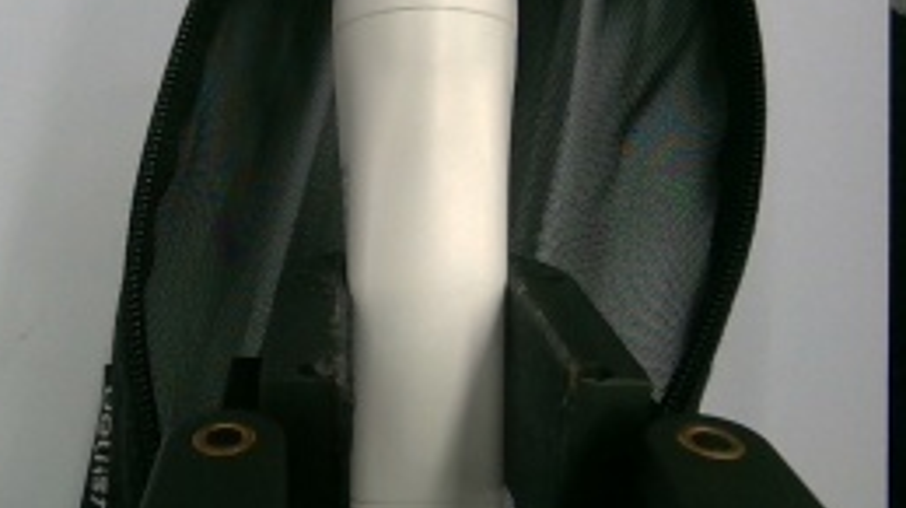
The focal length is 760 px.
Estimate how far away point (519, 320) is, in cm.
9.3
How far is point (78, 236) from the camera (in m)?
0.181
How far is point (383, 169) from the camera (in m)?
0.097
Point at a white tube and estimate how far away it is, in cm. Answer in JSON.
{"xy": [421, 197], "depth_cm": 9.5}
